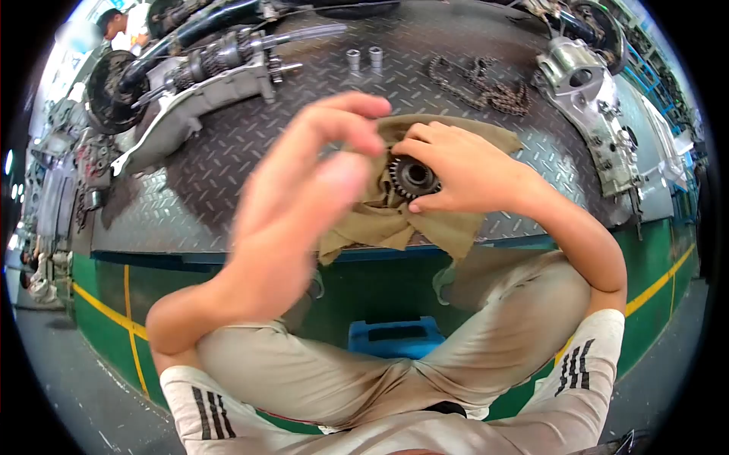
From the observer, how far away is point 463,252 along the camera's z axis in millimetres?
272

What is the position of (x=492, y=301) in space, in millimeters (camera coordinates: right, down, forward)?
(231, 133, 347)

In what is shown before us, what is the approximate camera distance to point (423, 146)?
241 mm

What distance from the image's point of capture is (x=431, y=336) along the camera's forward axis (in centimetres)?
68.6

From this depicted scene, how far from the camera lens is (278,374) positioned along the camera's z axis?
0.942 feet

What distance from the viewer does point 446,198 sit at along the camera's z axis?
9.27 inches

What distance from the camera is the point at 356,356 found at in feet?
1.45

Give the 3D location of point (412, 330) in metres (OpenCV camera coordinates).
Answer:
(0.183, 0.367, 0.747)

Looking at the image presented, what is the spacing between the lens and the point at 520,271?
315 mm

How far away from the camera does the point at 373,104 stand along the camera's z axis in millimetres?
133

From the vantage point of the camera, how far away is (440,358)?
16.82 inches
